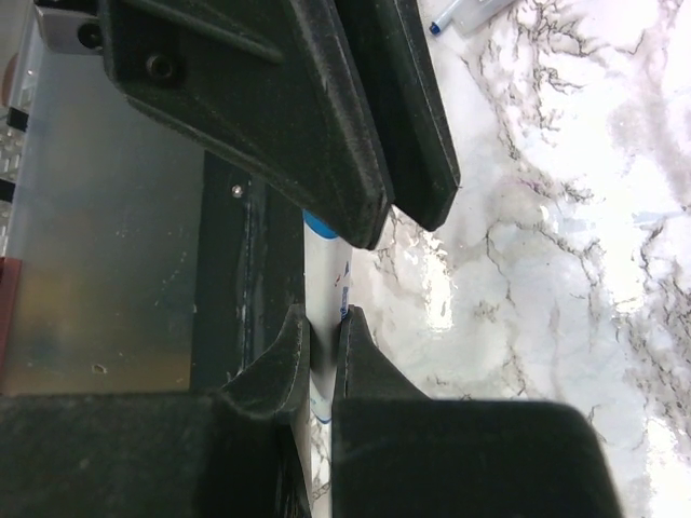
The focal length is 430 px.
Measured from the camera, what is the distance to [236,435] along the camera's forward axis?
0.04 m

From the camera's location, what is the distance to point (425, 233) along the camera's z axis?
0.31 m

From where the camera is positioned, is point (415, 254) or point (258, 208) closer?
point (415, 254)

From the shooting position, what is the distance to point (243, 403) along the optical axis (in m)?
0.07

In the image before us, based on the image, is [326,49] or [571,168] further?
[571,168]

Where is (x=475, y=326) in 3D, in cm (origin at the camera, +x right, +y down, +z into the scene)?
(8.4, 4.3, 28.1)

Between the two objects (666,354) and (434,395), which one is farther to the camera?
(434,395)

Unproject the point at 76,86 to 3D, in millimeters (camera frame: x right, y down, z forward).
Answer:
(-390, -250, 600)

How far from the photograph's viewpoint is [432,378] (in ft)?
0.94

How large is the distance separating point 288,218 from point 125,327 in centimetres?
22.1

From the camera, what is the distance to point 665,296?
0.24 meters

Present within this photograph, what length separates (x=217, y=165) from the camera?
42.6cm

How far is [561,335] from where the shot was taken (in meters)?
0.26

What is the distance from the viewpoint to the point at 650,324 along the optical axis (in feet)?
0.78

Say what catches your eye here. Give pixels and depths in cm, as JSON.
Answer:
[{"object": "pen", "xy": [326, 275], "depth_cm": 10.9}]

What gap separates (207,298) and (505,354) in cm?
26.4

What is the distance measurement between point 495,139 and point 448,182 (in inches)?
9.59

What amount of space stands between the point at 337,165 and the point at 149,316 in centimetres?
41.0
